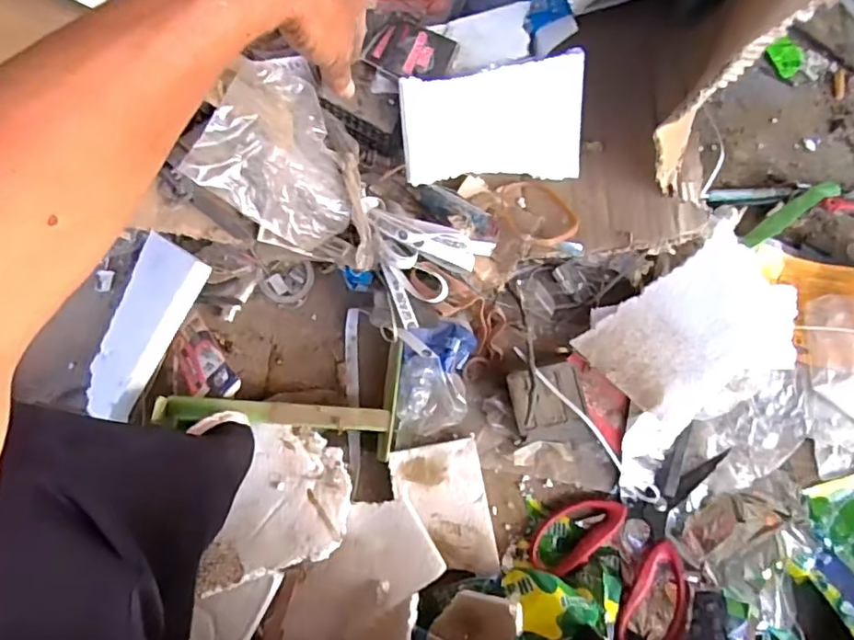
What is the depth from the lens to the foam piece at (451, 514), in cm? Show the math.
Edge pixels: (449, 441), (477, 575)
Physical size across the view ≈ 12.9 cm
Apparent size = sqrt((477 - 449)^2 + (575 - 441)^2) = 137 px
Focal length ≈ 580 px
Depth = focal length * physical size / apparent size = 580 * 12.9 / 137 = 54.6 cm
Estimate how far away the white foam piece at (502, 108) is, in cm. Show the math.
Edge pixels: (401, 116), (582, 116)
Physical size across the view ≈ 16.8 cm
Apparent size = 582 - 401 = 181 px
Depth = focal length * physical size / apparent size = 580 * 16.8 / 181 = 53.8 cm
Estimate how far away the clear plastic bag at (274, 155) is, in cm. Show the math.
Edge pixels: (206, 122), (350, 221)
Physical size across the view ≈ 15.3 cm
Apparent size = sqrt((350 - 206)^2 + (221 - 122)^2) = 175 px
Depth = focal length * physical size / apparent size = 580 * 15.3 / 175 = 50.7 cm
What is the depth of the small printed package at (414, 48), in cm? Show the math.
Edge pixels: (373, 35), (448, 69)
Physical size across the view ≈ 7.5 cm
Apparent size = sqrt((448 - 373)^2 + (69 - 35)^2) = 82 px
Depth = focal length * physical size / apparent size = 580 * 7.5 / 82 = 53.0 cm
